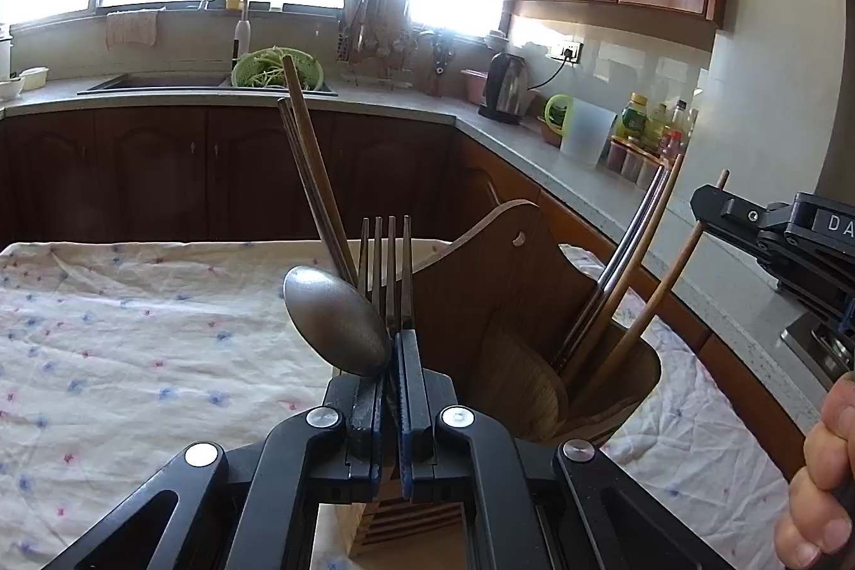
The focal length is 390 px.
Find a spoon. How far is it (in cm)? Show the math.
Pixel: (328, 311)
Edge pixels: (311, 345), (361, 295)
Size in pixels = sqrt((361 - 311)^2 + (345 - 295)^2) = 71 px
True size: about 1.9 cm
Depth = focal length * true size / size in pixels = 390 * 1.9 / 71 = 10.4 cm
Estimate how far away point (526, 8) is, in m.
1.415
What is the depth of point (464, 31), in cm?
164.5
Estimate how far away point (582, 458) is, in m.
0.064
